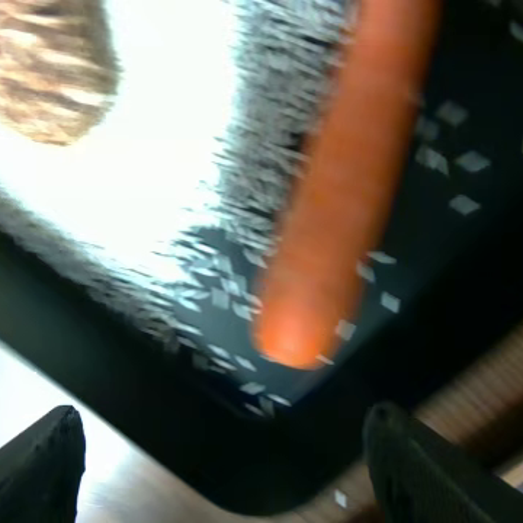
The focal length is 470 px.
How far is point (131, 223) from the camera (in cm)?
16.7
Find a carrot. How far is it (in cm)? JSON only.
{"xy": [333, 223], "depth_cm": 13.8}
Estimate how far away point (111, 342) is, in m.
0.171
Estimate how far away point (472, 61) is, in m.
0.148
